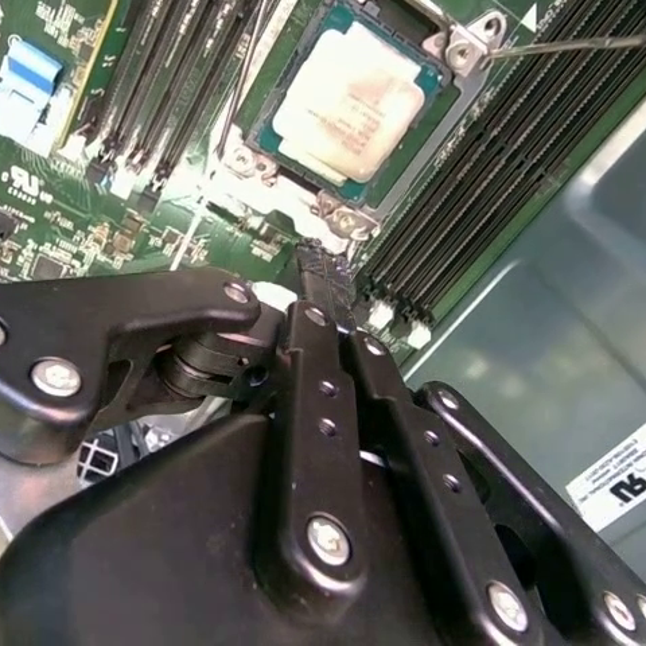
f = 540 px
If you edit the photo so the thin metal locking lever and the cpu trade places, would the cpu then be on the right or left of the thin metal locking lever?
right
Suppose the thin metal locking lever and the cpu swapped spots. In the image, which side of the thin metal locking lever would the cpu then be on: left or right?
right
